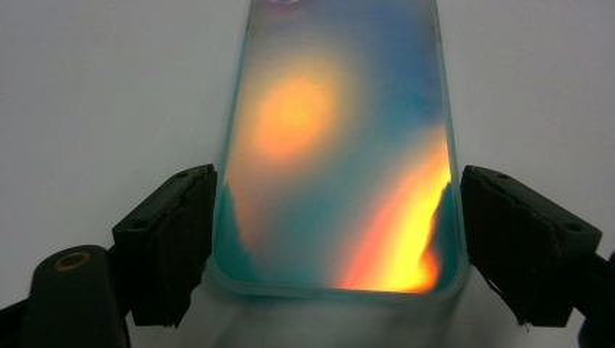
Which of point column 282, row 239 and point column 340, row 65 is at the greater distance from the camera?

Point column 340, row 65.

What distance is there between point column 575, row 210 and point column 216, row 48? No need to be exact.

About 14 centimetres.

Checking: how far is point column 575, row 210 from my camera right now? No need to be exact.

About 10 centimetres.

Does point column 432, row 139 lie beyond 5 centimetres of the camera? Return a boolean.

True

Estimate the distance from the camera to point column 26, row 205. No need to be exact.

About 11 centimetres.

Please report the distance between the lens and point column 57, row 16. No need to be exact.

About 14 centimetres.

